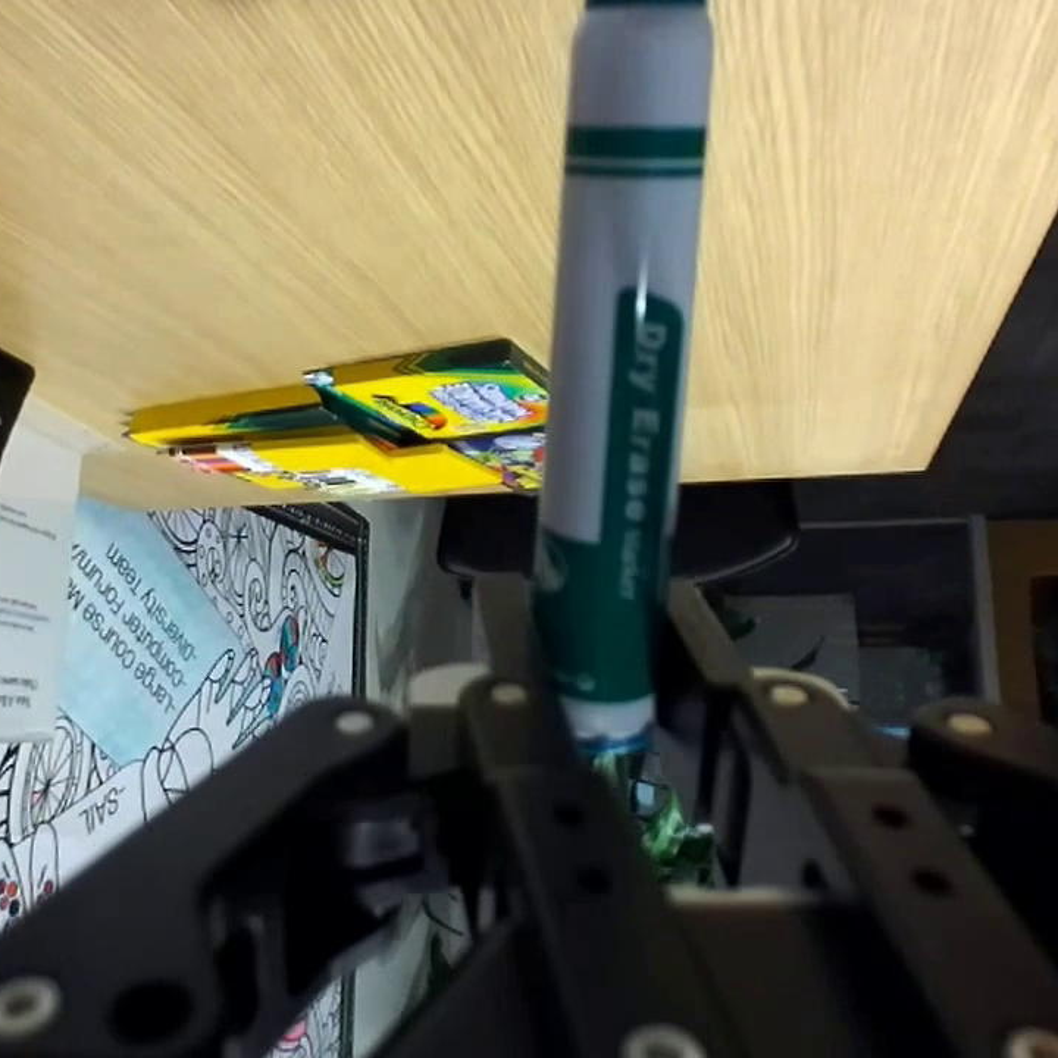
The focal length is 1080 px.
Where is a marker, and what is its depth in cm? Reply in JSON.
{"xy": [623, 351], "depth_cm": 13.1}
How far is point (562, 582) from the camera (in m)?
0.14
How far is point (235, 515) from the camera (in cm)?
164.4
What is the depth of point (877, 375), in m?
0.78
